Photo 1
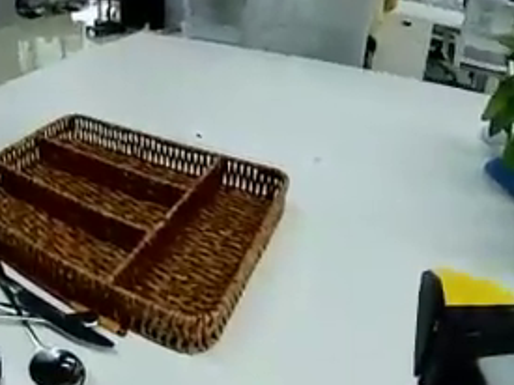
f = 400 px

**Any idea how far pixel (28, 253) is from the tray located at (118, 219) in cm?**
10.1

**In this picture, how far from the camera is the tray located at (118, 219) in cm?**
39.4

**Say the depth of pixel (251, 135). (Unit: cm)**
71.8

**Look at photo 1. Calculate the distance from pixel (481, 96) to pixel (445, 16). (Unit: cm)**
233.4

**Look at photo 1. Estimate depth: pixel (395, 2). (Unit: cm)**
220.9

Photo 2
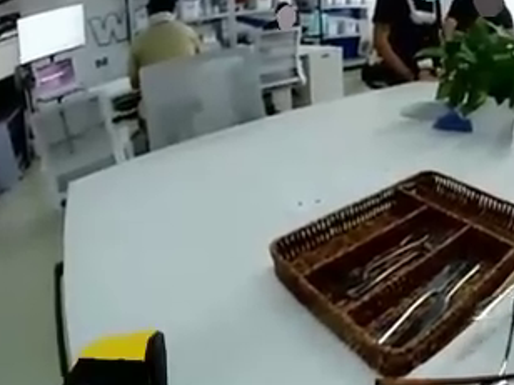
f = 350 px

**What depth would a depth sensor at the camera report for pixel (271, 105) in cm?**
336.3

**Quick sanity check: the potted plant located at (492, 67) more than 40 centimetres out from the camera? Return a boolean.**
true

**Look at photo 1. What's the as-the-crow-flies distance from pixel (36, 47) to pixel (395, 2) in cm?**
352.6

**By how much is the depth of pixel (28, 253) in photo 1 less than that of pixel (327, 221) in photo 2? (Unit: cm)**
19.9

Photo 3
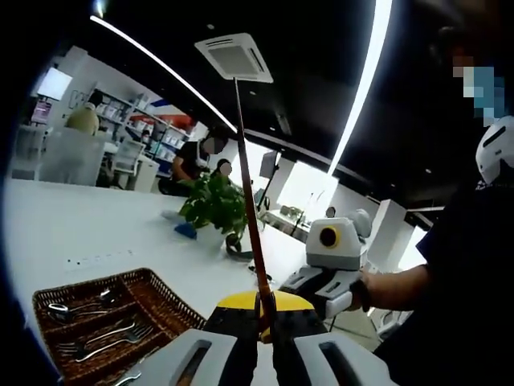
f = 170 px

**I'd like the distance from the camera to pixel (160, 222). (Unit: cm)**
70.6

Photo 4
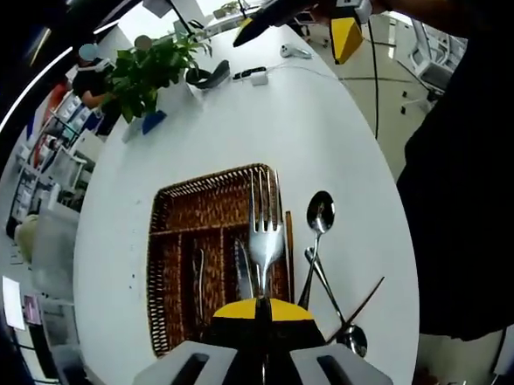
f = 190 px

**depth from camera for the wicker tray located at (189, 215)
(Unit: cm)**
35.3

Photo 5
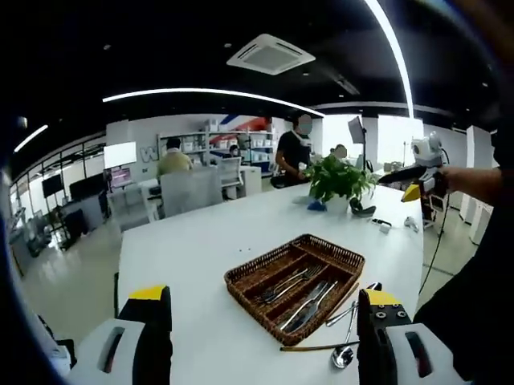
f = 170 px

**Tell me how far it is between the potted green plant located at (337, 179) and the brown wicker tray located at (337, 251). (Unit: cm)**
41.3

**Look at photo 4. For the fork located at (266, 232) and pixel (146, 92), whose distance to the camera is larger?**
pixel (146, 92)

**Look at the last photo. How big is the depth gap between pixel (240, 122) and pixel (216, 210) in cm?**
388.8

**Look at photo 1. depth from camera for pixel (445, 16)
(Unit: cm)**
286.5

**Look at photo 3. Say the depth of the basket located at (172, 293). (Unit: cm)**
31.3

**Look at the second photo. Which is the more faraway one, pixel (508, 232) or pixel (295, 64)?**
pixel (295, 64)

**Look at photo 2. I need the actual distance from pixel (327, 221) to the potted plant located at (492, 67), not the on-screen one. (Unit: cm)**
58.5

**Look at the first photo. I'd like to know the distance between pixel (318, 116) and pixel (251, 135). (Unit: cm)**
20.2

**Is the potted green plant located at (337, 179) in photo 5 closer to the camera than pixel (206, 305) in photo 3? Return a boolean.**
false

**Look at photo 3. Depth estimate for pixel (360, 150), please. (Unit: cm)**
318.3

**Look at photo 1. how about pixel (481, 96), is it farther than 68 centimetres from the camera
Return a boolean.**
true

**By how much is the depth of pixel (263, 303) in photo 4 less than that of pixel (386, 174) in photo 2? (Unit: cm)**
63.9

